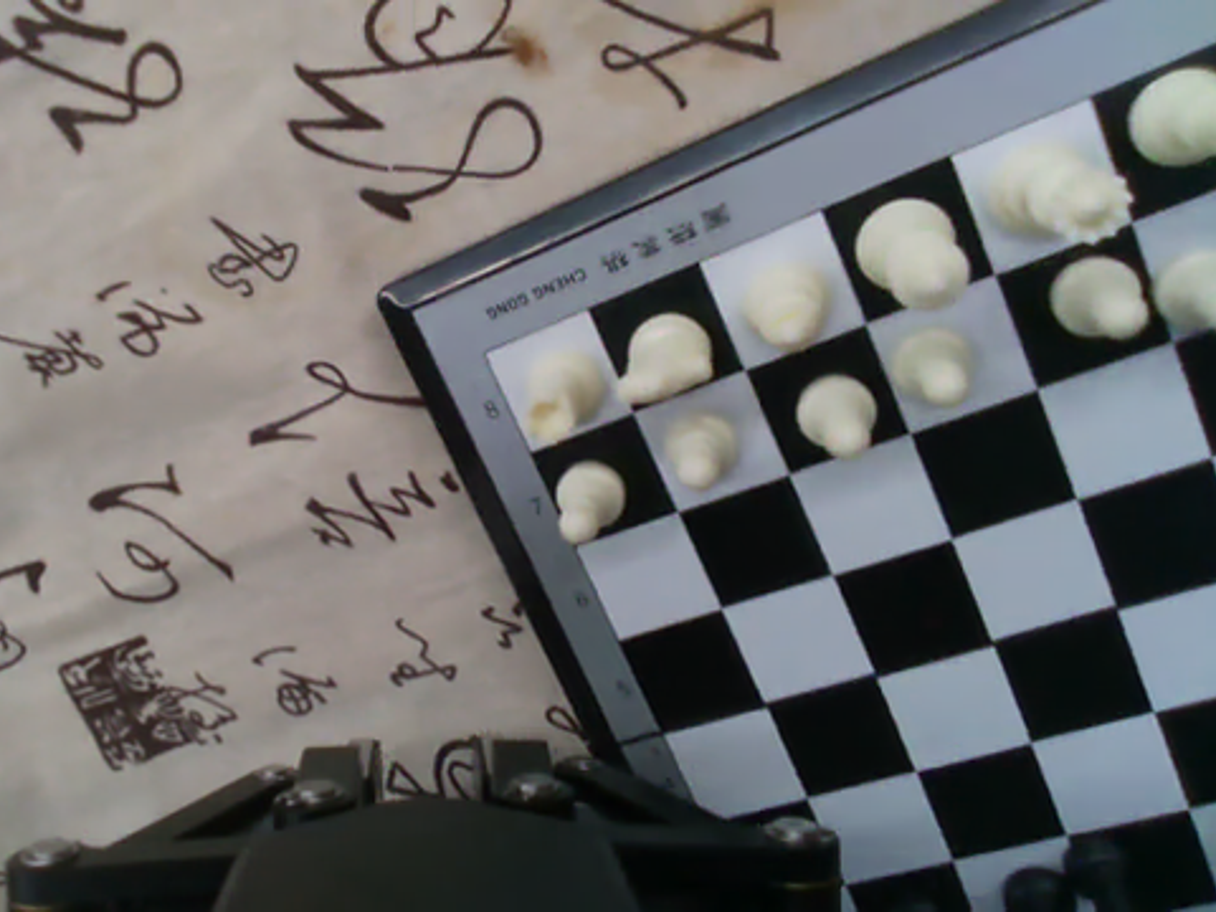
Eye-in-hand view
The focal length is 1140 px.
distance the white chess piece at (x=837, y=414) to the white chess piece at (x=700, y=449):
2.4 cm
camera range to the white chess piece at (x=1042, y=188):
17.3 cm
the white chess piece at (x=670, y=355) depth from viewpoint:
20.1 cm
